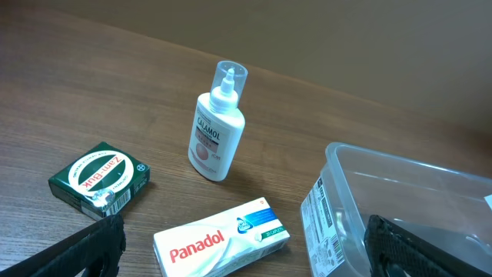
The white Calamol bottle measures 0.056 metres across.
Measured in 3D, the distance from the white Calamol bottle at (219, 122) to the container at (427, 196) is 0.262 metres.
